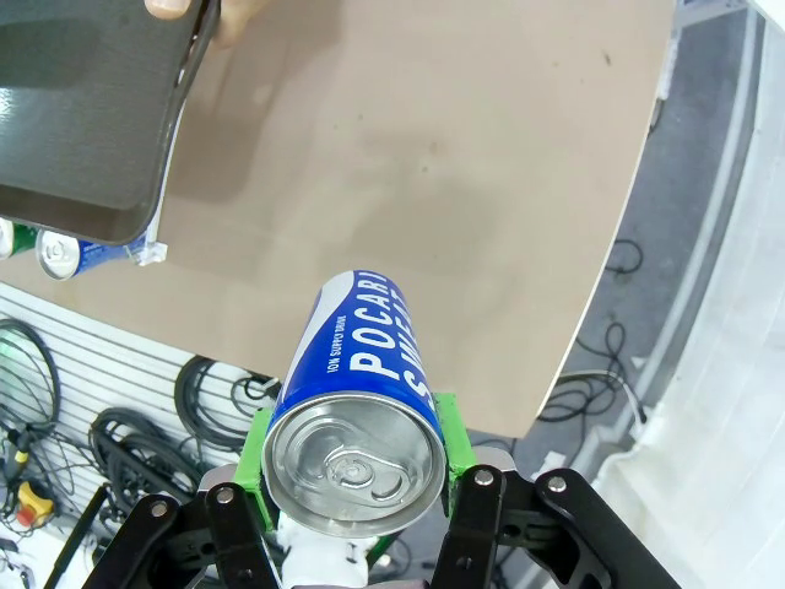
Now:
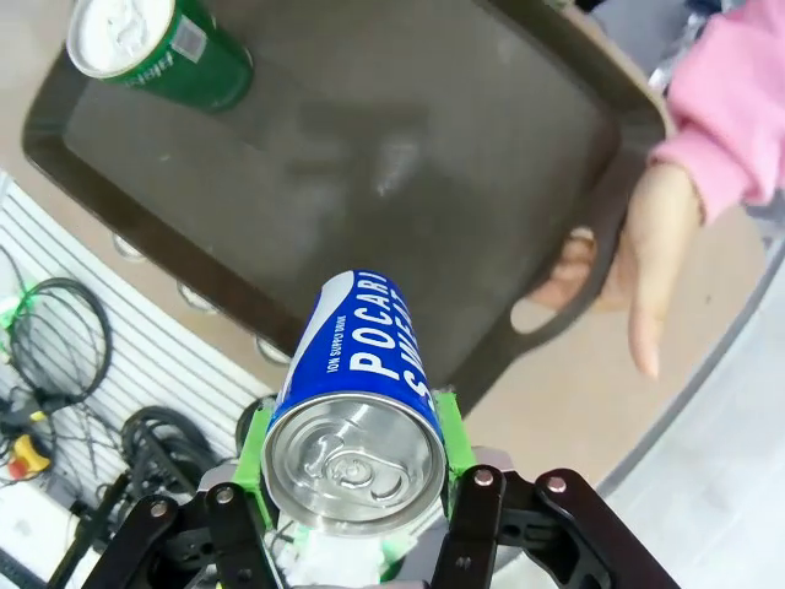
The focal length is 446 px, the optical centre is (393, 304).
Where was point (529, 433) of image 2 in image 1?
[441, 293]
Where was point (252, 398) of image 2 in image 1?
[179, 367]
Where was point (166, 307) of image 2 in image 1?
[41, 292]
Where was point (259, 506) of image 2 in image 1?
on the gripper
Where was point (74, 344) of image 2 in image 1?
[26, 376]
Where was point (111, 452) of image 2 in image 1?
[88, 469]
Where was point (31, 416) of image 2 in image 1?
[16, 459]
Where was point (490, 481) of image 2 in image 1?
on the gripper
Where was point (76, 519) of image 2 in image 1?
[90, 551]
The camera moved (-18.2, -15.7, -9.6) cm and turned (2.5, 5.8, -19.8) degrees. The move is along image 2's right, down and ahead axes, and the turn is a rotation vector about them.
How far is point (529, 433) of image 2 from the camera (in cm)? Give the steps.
Match in image 1: (441, 293)
Lens distortion: too large to triangulate
Depth by eye ~ 56.7 cm
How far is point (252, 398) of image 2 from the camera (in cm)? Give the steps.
Match in image 1: (179, 367)
Lens distortion: too large to triangulate
Depth by eye ~ 69.1 cm
